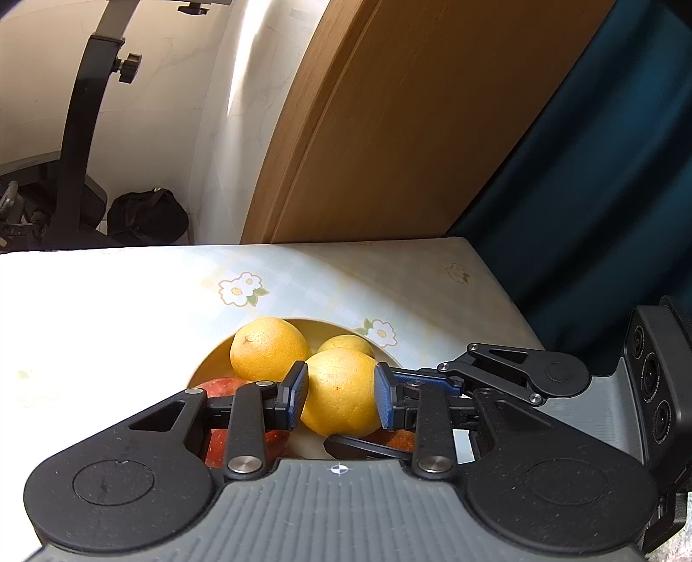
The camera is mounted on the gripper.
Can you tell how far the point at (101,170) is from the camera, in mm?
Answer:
676 mm
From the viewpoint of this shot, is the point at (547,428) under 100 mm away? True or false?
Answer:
true
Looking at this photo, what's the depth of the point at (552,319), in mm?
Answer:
462 mm
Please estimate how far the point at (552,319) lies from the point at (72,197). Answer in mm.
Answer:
912 mm
